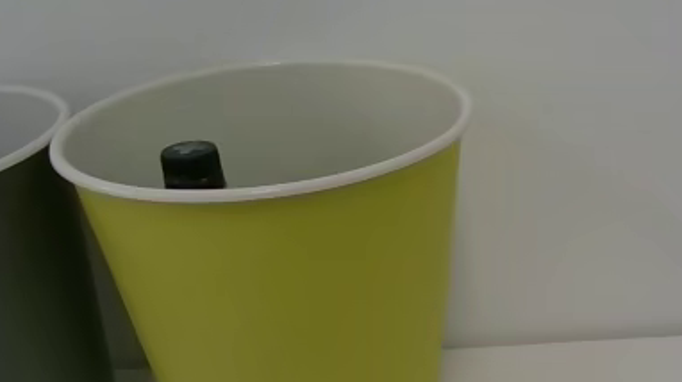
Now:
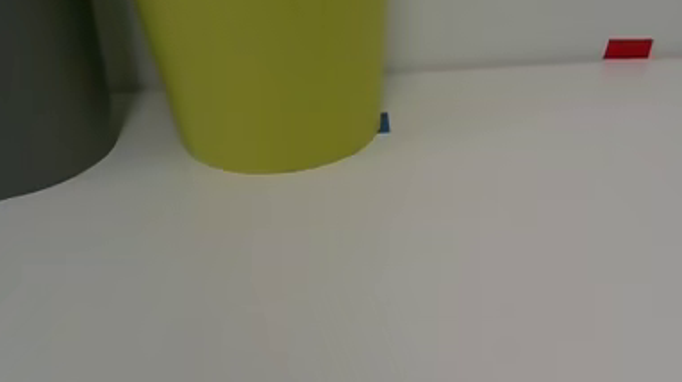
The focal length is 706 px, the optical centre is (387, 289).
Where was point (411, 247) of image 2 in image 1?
out of view
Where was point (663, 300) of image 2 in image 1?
out of view
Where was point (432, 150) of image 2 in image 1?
out of view
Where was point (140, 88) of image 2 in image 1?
hidden
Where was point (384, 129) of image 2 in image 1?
out of view
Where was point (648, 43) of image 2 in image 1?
out of view
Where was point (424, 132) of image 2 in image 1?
out of view
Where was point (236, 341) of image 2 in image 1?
out of view
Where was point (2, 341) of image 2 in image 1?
out of view
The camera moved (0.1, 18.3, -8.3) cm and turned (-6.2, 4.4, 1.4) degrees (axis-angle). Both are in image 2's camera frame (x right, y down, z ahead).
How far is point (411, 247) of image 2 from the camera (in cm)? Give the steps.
In image 1: out of view, so can't triangulate
Estimated depth: about 42.3 cm
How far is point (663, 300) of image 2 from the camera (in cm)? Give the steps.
In image 1: out of view, so can't triangulate
Estimated depth: about 37.6 cm
